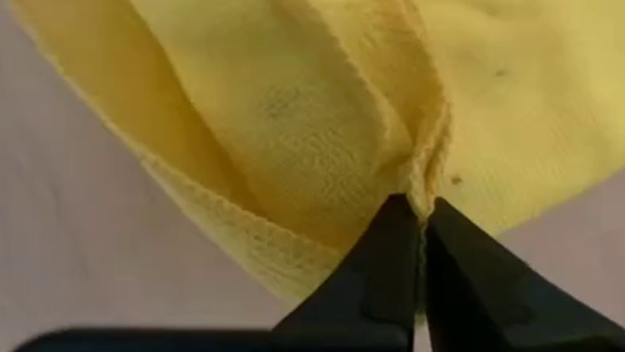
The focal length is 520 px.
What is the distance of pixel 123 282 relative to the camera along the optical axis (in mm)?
149

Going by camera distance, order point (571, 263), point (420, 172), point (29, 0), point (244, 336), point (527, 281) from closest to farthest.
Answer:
point (244, 336), point (527, 281), point (420, 172), point (29, 0), point (571, 263)

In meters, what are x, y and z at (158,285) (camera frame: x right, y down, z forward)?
(-0.042, 0.030, 0.150)

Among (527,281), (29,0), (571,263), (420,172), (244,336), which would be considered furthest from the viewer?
(571,263)

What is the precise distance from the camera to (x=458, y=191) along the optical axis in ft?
0.470

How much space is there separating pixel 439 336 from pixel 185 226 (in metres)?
0.087

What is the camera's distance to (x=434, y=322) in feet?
0.282

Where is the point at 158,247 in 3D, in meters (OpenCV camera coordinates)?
(-0.042, 0.019, 0.150)

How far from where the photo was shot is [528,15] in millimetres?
150

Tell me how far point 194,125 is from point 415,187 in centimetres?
6.6

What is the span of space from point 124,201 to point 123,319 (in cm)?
3.2

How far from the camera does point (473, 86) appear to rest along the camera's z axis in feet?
0.487

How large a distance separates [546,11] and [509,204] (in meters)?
0.061

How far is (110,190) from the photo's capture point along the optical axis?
149 millimetres

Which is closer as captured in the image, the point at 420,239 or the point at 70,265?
the point at 420,239

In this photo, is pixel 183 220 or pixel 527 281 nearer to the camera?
pixel 527 281

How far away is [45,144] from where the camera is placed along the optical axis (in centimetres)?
14.9

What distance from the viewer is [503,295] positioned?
0.063 m

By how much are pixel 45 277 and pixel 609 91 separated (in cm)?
17.2

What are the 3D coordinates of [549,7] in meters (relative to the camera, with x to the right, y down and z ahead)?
(0.074, -0.052, 0.150)

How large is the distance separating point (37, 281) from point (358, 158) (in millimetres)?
93

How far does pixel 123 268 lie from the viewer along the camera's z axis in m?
0.149
